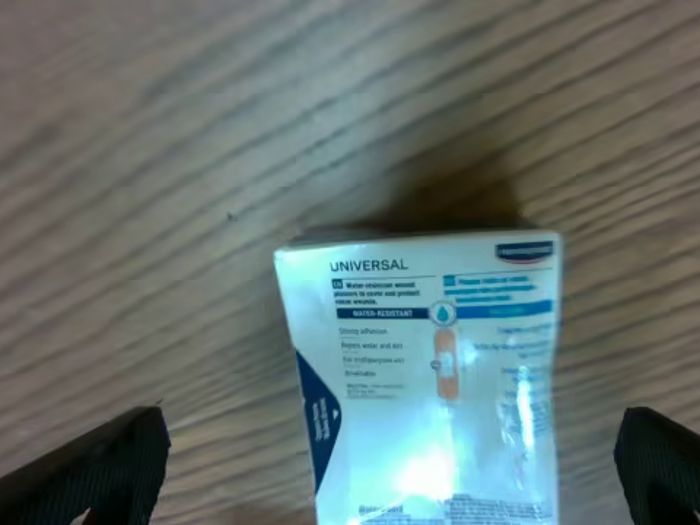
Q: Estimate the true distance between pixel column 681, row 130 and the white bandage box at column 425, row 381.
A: Approximately 119 mm
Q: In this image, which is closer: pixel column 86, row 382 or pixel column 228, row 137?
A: Pixel column 228, row 137
